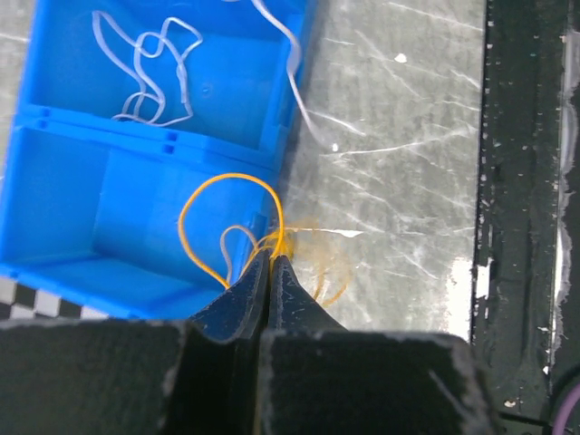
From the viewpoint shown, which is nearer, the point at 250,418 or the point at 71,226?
the point at 250,418

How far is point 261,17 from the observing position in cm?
33.7

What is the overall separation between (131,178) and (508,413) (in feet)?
1.501

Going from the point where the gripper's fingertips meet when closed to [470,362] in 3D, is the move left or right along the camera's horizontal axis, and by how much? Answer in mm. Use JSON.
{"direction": "right", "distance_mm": 23}

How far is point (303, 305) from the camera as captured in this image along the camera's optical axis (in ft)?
0.298

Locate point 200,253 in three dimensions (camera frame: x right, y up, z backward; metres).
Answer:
(-0.098, -0.037, -0.397)

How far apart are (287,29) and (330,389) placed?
1.126ft

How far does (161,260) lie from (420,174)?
296 millimetres

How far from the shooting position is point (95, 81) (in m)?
0.386

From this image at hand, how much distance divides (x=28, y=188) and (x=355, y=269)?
0.333 meters

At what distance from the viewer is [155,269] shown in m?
0.411

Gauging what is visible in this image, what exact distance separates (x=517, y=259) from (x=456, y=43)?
209 millimetres

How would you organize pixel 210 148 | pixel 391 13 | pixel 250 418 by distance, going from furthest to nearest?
1. pixel 391 13
2. pixel 210 148
3. pixel 250 418

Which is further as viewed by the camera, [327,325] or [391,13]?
[391,13]

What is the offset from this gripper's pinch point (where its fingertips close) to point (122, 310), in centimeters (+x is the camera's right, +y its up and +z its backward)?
(-13.3, -5.8, -14.5)

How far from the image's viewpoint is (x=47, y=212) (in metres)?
0.369

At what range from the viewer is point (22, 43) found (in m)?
0.475

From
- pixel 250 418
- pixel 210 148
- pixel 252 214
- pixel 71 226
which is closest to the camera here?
pixel 250 418

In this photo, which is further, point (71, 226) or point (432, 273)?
point (71, 226)

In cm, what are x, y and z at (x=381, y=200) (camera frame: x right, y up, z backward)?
(9.1, 1.9, -35.0)

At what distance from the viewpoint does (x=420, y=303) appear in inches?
13.34

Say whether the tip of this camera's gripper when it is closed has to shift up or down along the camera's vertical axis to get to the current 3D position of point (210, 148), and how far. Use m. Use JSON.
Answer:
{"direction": "up", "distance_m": 0.074}

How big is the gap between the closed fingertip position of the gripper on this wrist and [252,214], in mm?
179

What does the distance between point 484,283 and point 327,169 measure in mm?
182

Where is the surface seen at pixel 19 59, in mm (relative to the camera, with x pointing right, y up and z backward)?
(-365, 218, -476)

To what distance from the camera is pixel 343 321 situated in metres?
0.358

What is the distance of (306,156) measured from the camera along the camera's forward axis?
370 mm
